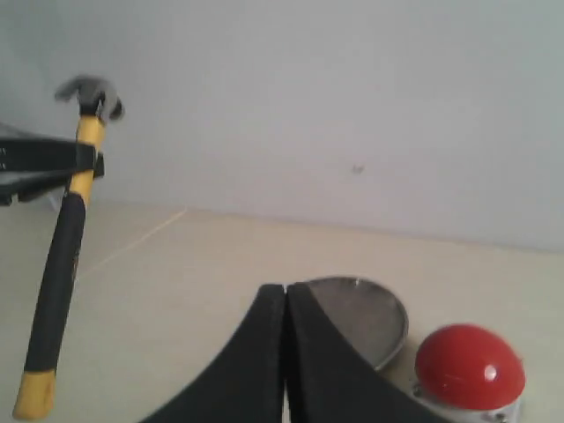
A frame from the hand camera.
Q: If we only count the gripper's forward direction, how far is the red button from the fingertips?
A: The red button is 201 mm ahead.
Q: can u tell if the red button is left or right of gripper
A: Easy: right.
